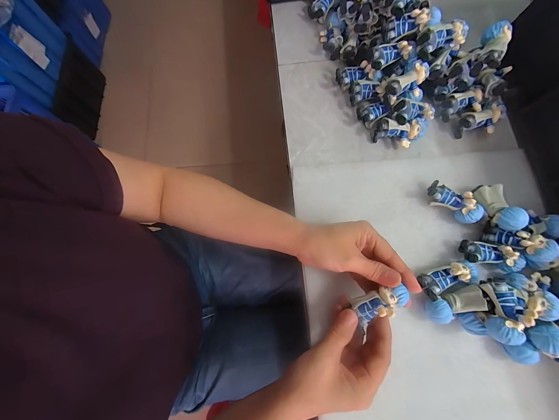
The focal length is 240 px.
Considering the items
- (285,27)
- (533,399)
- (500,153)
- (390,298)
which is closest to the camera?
(390,298)

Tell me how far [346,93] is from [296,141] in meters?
0.11

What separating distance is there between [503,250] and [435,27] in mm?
261

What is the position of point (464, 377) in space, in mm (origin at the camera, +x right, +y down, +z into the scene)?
(203, 183, 260)

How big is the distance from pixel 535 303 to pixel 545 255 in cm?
5.1

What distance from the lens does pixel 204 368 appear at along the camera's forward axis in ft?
1.33

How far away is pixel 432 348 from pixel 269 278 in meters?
0.26

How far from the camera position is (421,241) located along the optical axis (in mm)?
297

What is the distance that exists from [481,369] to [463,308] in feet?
0.25

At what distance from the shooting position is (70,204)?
7.09 inches

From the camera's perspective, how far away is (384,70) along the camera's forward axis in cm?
31.1

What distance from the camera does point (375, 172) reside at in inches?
12.22

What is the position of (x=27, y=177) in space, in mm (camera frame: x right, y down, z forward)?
(-172, -22, 162)

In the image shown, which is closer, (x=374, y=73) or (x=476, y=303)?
(x=476, y=303)

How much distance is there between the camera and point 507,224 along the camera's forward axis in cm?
25.9

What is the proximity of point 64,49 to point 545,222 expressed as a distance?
1662mm

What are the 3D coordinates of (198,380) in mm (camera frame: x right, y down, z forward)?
(-137, 287, 401)

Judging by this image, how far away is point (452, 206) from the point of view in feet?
0.94

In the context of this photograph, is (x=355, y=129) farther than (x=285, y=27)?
No

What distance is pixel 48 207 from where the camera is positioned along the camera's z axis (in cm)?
16.6

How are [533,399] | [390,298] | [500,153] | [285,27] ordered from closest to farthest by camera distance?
1. [390,298]
2. [533,399]
3. [500,153]
4. [285,27]

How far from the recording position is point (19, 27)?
0.87m

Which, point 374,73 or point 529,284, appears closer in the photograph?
point 529,284
